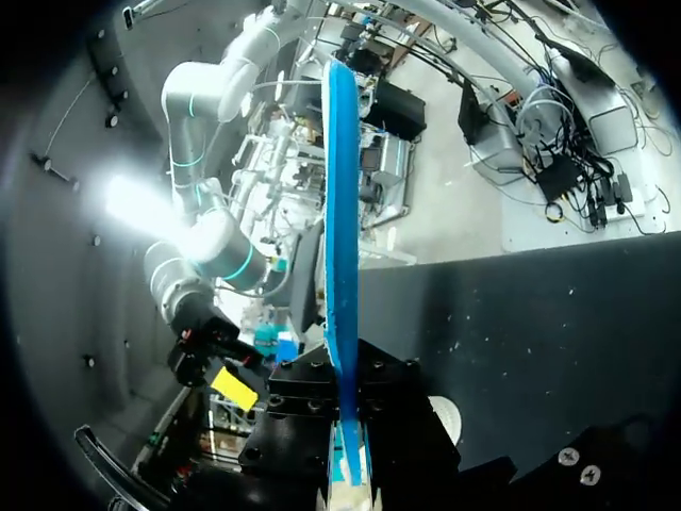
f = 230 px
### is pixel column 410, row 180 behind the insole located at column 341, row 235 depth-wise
Yep.

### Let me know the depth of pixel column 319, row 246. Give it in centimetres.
133.5 cm.

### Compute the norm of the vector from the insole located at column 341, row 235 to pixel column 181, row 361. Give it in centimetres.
26.1 cm.

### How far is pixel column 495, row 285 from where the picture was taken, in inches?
7.9 in.

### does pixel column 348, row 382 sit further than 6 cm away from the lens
Yep.

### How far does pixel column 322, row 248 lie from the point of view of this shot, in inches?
52.4 in.

